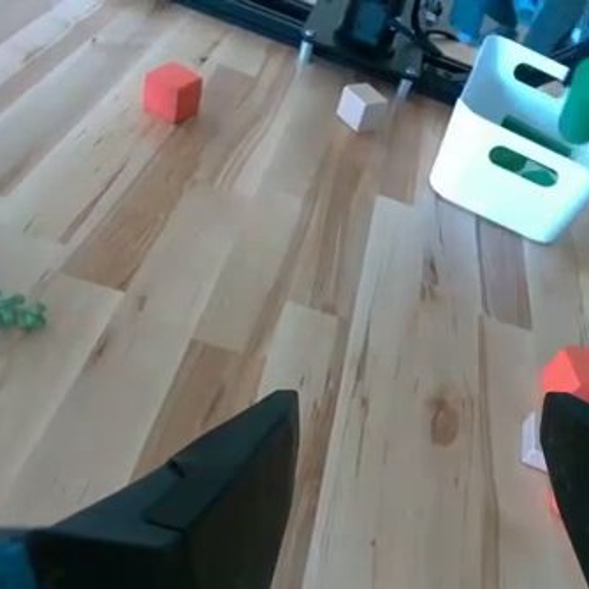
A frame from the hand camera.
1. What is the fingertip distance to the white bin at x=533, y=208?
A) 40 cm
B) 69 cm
A)
